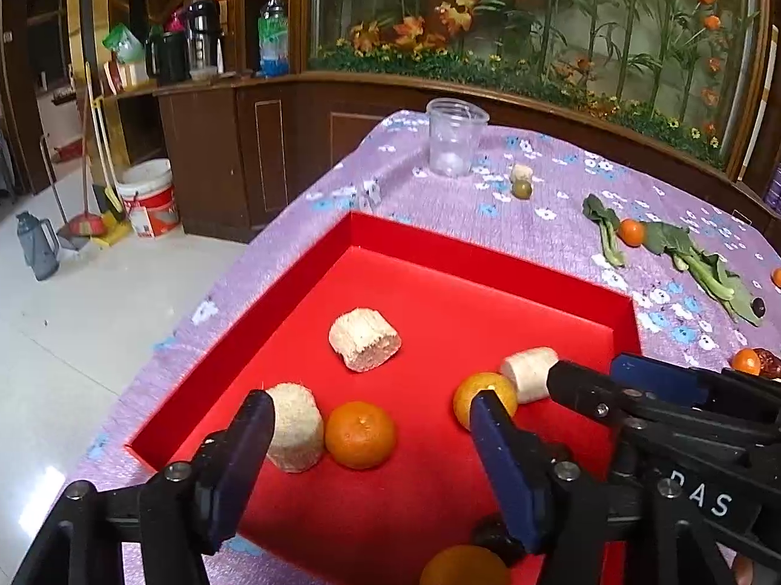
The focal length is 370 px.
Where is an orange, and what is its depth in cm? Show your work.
Pixel: (359, 429)
Endpoints: (324, 435), (396, 435)
Apparent span = 396 - 324 = 72 px
True span ≈ 3.3 cm
Distance = focal length * true span / apparent span = 370 * 3.3 / 72 = 17.0 cm
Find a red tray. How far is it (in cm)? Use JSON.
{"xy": [463, 307], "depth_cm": 26.0}
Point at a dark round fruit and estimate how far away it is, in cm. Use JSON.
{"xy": [490, 533], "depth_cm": 12.7}
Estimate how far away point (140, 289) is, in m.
1.349
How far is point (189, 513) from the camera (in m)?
0.062
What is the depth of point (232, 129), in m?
1.238
